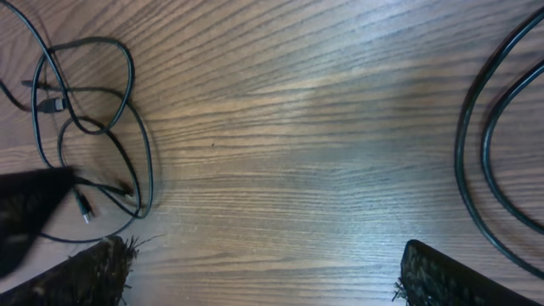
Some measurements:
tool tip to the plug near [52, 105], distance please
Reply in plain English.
The gap from the gripper tips to the plug near [52, 105] is around 37.2 cm.

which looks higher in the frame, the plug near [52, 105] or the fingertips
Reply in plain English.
In the frame, the plug near [52, 105] appears higher than the fingertips.

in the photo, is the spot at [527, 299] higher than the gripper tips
No.

